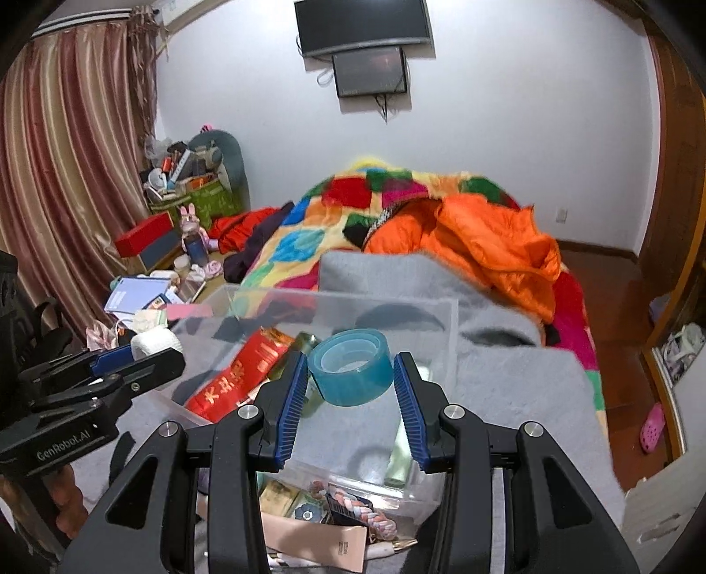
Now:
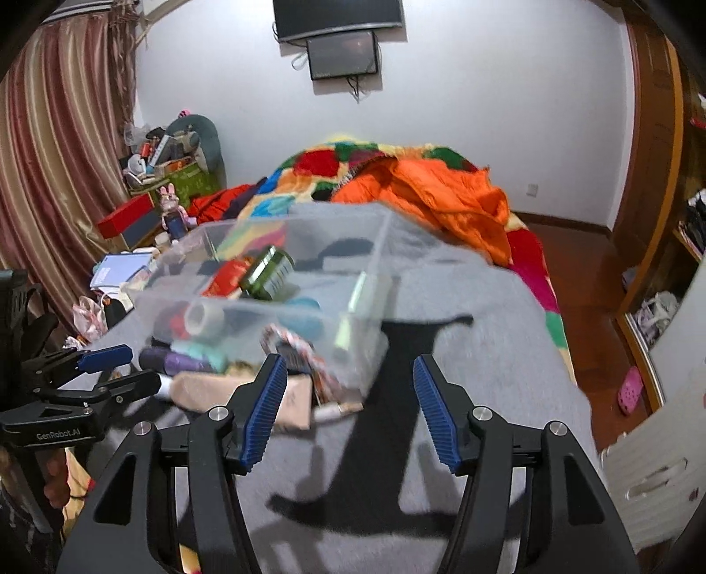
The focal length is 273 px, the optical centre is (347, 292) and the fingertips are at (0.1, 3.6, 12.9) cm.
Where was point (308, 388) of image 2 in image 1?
[363, 537]
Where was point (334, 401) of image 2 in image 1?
[388, 541]
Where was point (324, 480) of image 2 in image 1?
out of view
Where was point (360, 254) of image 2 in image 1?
[406, 326]
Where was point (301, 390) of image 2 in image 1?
[354, 538]
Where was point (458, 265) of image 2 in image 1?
[518, 350]
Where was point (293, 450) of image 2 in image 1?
out of view
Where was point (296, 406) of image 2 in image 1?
[349, 554]
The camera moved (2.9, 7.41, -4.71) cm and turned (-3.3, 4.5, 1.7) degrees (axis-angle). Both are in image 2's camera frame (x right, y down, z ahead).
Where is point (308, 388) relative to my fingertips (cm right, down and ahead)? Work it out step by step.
Same point in image 1: (363, 537)
Lens distortion: too large to triangulate
Depth ≈ 16.5 cm
Right of the camera ≈ -2.4 cm
Down from the camera ≈ 6.1 cm
Offset = (right, down, depth) - fingertips = (-2.4, 6.1, 16.5) - (0.1, 3.6, 12.9) = (-2.5, 2.5, 3.6) cm
Between the fingers? no
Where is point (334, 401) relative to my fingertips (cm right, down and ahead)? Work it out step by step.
Same point in image 1: (388, 541)
Lens distortion: too large to triangulate
Depth ≈ 17.5 cm
Right of the camera ≈ -0.9 cm
Down from the camera ≈ 7.3 cm
Offset = (right, down, depth) - fingertips = (-0.9, 7.3, 17.5) - (0.1, 3.6, 12.9) = (-1.0, 3.7, 4.6) cm
Between the fingers? no
